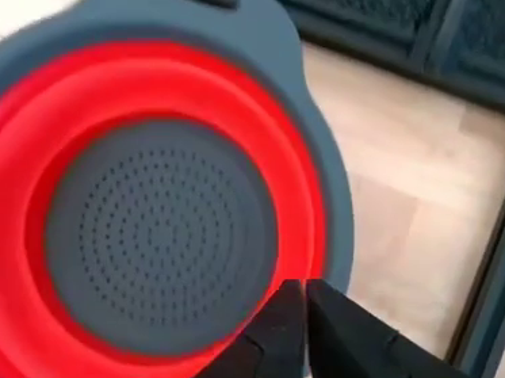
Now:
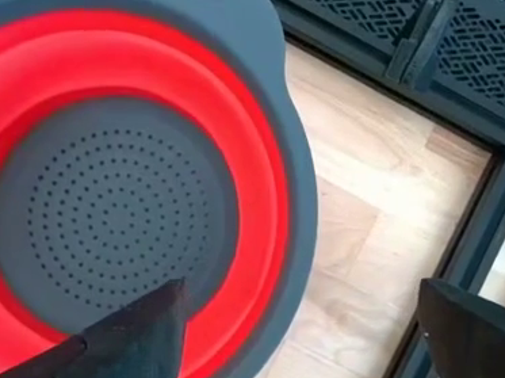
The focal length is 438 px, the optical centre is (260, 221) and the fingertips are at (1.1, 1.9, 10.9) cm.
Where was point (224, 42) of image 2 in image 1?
[241, 54]
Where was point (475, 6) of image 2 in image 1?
out of view
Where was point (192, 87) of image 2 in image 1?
[216, 101]
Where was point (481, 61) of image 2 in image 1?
out of view
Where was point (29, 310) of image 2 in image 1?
[90, 332]
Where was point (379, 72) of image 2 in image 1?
[401, 60]
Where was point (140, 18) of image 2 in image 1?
[157, 43]
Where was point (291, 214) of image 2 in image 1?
[326, 214]
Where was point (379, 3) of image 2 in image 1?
out of view
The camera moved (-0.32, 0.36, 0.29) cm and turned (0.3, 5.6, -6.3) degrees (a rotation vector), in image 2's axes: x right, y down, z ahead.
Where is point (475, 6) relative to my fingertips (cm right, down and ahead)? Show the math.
Same point in image 1: out of view, so can't triangulate
Depth ≈ 25.5 cm
Right of the camera ≈ 12.7 cm
Down from the camera ≈ -12.7 cm
Offset = (right, down, depth) − fingertips = (12.7, -12.7, 25.5) − (1.1, 1.9, 10.9) = (11.6, -14.6, 14.6) cm
Between the fingers? no
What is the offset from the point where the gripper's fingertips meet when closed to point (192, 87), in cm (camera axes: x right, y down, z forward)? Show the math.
Same point in image 1: (216, 101)
Lens distortion: small, but there's too little parallax to triangulate reliably
Depth ≈ 21.4 cm
Right of the camera = (x − centre x) × depth ÷ focal length = (192 − 260) × 21.4 ÷ 438 = -3.3 cm
Down from the camera = (y − centre y) × depth ÷ focal length = (87 − 221) × 21.4 ÷ 438 = -6.5 cm
Offset = (right, down, depth) − fingertips = (-3.3, -6.5, 21.4) − (1.1, 1.9, 10.9) = (-4.4, -8.4, 10.5) cm
Between the fingers? no
